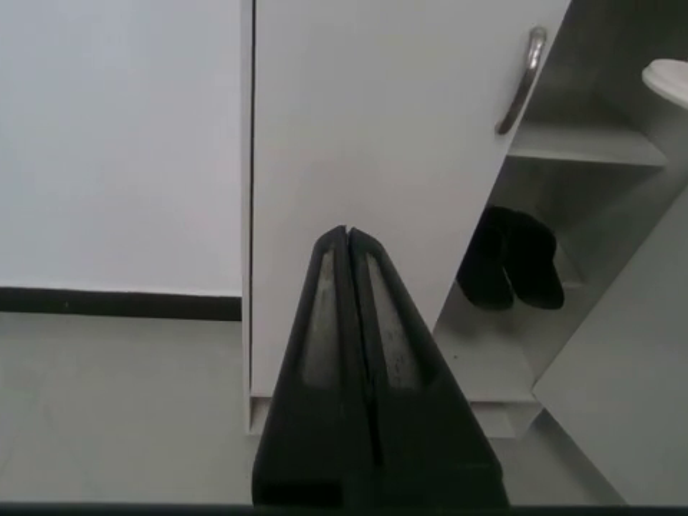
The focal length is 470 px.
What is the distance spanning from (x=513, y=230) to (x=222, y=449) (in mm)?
555

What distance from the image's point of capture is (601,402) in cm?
63.6

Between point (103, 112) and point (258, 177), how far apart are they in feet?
1.16

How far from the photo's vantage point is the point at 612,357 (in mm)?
608

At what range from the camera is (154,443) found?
28.29 inches

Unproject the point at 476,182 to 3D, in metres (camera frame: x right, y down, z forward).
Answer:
(0.120, -0.069, 0.438)

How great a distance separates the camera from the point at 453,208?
45.7 centimetres

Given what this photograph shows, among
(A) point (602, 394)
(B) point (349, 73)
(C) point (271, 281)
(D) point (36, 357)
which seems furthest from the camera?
(D) point (36, 357)

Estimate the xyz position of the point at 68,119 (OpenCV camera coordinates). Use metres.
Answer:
(-0.382, -0.192, 0.617)

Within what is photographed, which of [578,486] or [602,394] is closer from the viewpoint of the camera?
[602,394]

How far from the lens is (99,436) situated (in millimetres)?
712

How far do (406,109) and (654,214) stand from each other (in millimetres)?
347

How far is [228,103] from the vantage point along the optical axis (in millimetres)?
623

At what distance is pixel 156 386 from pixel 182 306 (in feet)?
0.51

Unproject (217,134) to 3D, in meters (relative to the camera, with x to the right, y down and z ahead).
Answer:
(-0.181, -0.176, 0.650)

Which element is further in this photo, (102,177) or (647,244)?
(102,177)

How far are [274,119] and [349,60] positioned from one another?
2.86 inches

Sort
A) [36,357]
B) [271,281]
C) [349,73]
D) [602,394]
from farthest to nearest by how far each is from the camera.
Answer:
[36,357] > [602,394] > [271,281] > [349,73]

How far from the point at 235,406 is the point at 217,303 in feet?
0.64

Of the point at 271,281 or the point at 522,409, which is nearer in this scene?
the point at 271,281

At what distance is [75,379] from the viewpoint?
769mm

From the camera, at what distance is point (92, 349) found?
81.1cm

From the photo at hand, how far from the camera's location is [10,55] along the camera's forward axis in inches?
21.87
